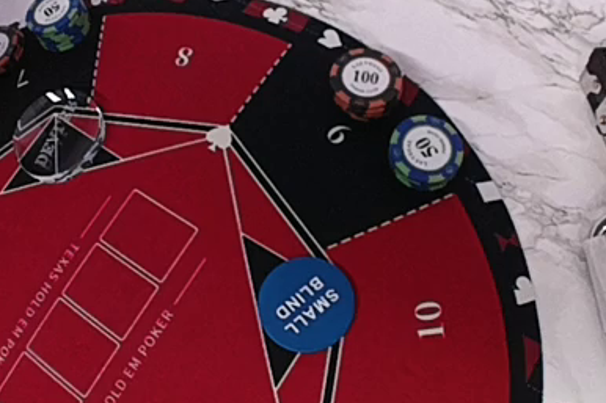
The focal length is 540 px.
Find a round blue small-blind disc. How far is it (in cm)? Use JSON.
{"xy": [305, 298], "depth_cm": 26.5}
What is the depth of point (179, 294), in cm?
27.1
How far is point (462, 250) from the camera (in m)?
0.276
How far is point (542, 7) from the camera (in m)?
0.345
